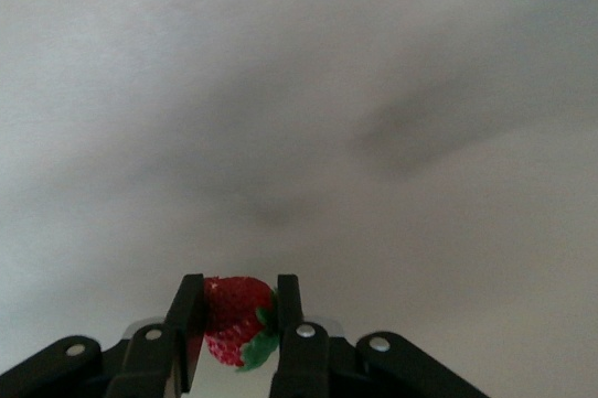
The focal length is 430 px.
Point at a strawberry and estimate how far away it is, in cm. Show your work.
Location: (242, 327)
Edge pixels: (241, 277), (241, 370)
Size in pixels = 370 − 277 = 93 px
Real size ≈ 3.3 cm
Distance from the camera = focal length × real size / size in pixels = 430 × 3.3 / 93 = 15.3 cm
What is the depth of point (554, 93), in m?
0.203
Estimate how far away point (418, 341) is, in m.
0.290
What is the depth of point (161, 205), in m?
0.288
